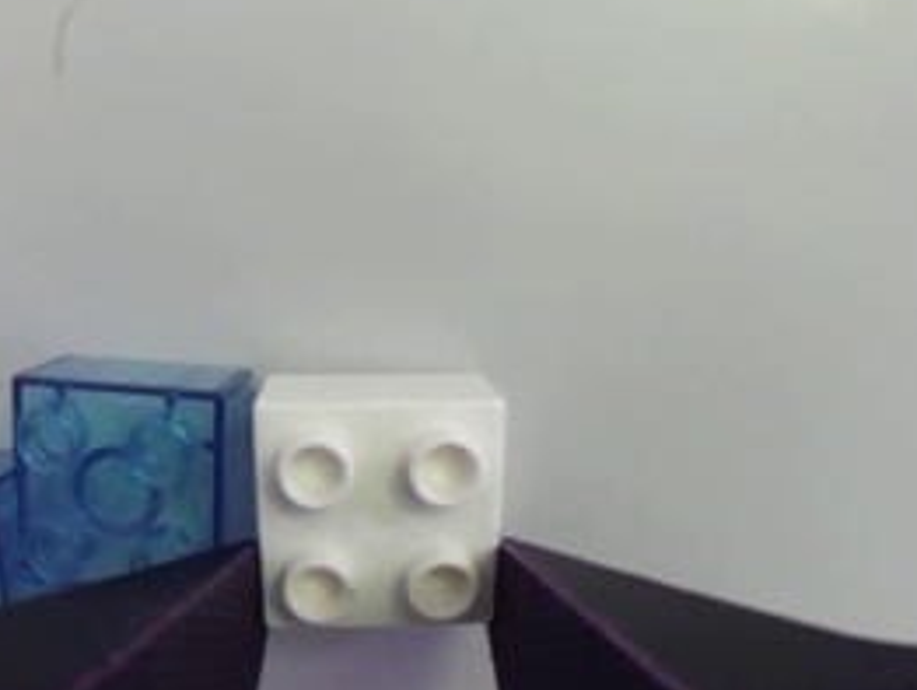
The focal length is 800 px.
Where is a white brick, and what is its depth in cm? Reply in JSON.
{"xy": [383, 471], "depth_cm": 10.1}
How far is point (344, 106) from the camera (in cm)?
11.2
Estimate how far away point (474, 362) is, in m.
0.117
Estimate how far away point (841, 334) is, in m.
0.113
